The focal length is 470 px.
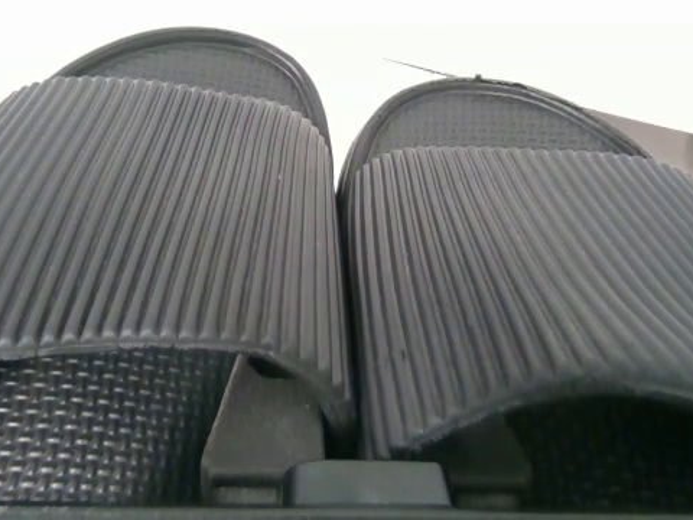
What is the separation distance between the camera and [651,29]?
0.912 feet

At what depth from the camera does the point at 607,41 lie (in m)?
0.28

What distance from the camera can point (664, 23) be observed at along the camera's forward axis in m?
0.28

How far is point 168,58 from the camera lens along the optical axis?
122mm

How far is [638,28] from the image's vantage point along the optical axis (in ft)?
0.92

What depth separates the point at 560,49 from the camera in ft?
0.90

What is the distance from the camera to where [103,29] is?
0.75m

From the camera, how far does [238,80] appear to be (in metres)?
0.13

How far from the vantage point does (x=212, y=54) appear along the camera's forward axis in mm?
127
